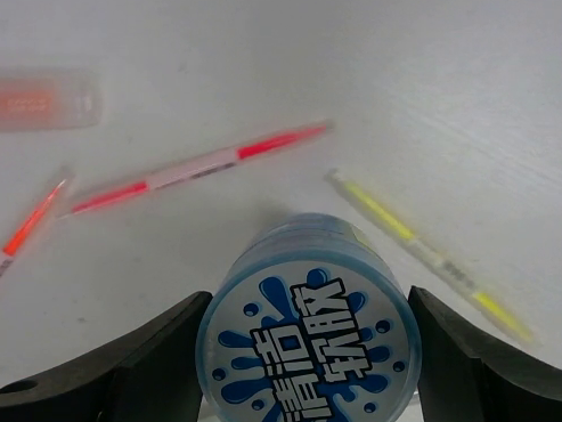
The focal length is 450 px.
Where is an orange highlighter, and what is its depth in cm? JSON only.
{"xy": [2, 258], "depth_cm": 23.4}
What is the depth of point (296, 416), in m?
0.125
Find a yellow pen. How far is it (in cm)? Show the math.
Position in the image: (360, 199)
Edge pixels: (329, 172), (533, 343)
Size in the image = sqrt((533 - 329)^2 + (343 - 172)^2) = 266 px
True size: about 15.2 cm
Depth = focal length * true size / size in the image = 450 * 15.2 / 266 = 25.7 cm
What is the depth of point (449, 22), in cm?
22.3
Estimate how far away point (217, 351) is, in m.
0.121
